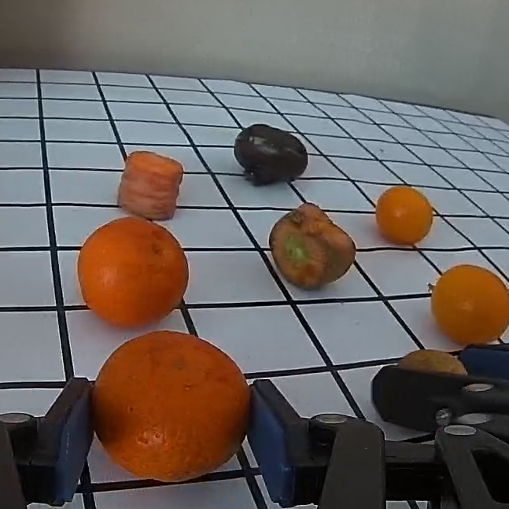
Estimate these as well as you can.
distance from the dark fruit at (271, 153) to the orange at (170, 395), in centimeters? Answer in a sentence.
Between the dark fruit at (271, 153) and the orange at (170, 395), the distance is 21.9 centimeters.
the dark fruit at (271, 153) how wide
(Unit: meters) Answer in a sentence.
The span of the dark fruit at (271, 153) from edge to edge is 0.040 meters.
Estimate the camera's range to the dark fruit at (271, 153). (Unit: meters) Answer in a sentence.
The dark fruit at (271, 153) sits 0.324 meters from the camera.
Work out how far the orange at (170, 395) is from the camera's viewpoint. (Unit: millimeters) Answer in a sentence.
The distance from the camera to the orange at (170, 395) is 131 millimeters.
